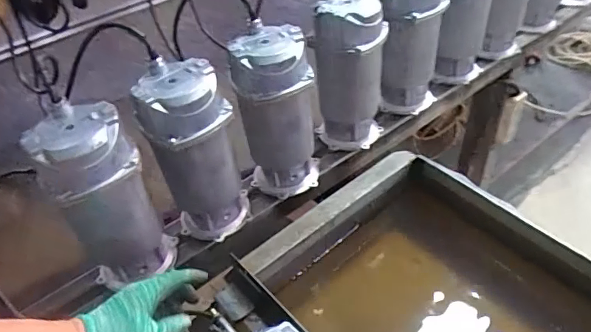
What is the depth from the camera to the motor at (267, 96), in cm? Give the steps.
Edge pixels: (257, 17), (294, 196)
Real size across the view: about 32.6 cm
Size in pixels = sqrt((294 - 257)^2 + (196 - 17)^2) = 183 px
Focal length: about 470 px
Depth = focal length * real size / size in pixels = 470 * 32.6 / 183 = 83.7 cm
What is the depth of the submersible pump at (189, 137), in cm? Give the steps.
Edge pixels: (160, 56), (232, 233)
Real size across the view: about 31.2 cm
Size in pixels = sqrt((232 - 160)^2 + (233 - 56)^2) = 191 px
Depth = focal length * real size / size in pixels = 470 * 31.2 / 191 = 76.8 cm
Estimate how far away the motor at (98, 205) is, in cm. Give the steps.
Edge pixels: (56, 102), (144, 278)
Real size across the view: about 29.5 cm
Size in pixels = sqrt((144 - 56)^2 + (278 - 102)^2) = 197 px
Depth = focal length * real size / size in pixels = 470 * 29.5 / 197 = 70.4 cm
